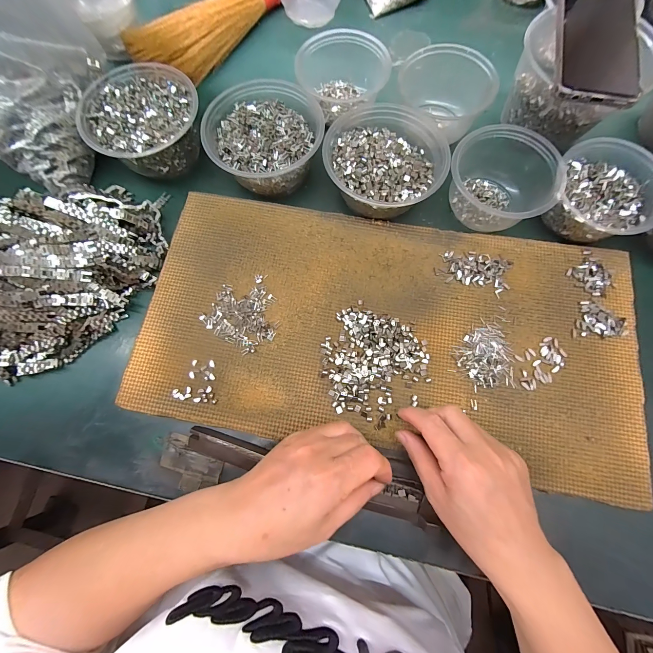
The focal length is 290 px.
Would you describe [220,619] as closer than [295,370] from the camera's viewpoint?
Yes

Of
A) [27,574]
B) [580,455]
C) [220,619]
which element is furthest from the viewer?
[580,455]

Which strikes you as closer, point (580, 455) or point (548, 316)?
point (580, 455)

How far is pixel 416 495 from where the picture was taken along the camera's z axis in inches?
10.20

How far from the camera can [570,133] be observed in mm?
345

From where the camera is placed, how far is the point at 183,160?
1.174ft

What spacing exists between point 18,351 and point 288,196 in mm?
343

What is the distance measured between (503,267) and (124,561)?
1.414 feet

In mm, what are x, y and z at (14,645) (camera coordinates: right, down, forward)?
(-202, 207, 187)

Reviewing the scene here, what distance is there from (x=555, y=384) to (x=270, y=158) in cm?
39.0

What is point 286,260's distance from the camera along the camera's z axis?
1.112 feet

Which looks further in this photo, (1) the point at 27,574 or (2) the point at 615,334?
(2) the point at 615,334

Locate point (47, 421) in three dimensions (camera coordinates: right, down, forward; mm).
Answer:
(-290, 99, 300)

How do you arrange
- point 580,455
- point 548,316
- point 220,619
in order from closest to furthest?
point 220,619 → point 580,455 → point 548,316

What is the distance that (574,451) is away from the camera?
11.01 inches

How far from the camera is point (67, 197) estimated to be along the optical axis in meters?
0.32

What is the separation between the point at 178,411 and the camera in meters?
0.29

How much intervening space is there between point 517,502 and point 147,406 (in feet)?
1.10

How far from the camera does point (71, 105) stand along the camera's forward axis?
0.33 meters

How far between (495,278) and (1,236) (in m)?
0.52

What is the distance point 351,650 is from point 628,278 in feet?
1.45

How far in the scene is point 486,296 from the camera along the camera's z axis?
32.3 centimetres

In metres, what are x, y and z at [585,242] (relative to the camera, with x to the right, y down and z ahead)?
(0.299, -0.097, 0.334)
